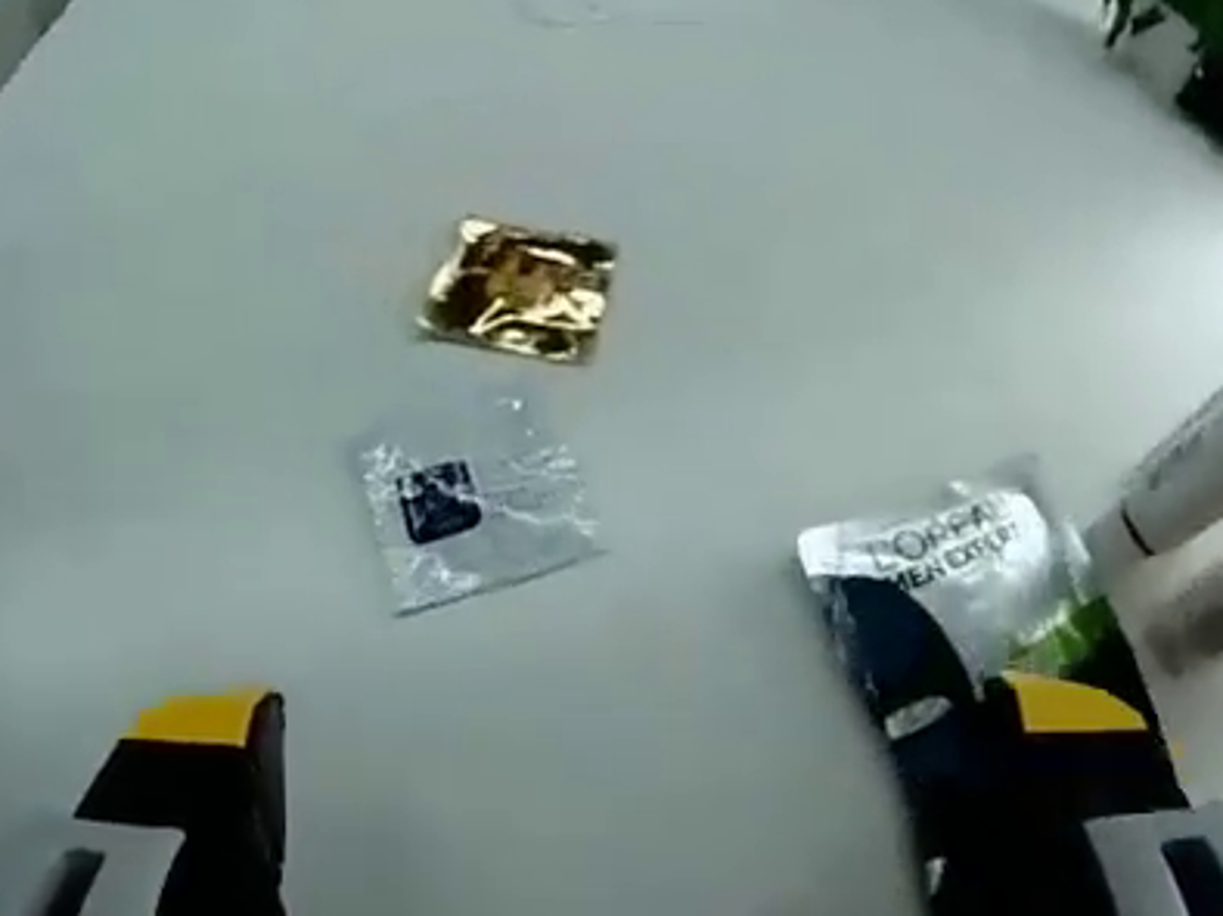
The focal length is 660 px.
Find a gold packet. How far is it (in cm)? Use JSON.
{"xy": [519, 290], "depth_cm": 23.9}
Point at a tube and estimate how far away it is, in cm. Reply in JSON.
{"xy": [1140, 532], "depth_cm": 17.0}
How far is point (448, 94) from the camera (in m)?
0.313
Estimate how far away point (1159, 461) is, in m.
0.168
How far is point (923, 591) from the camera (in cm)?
18.6
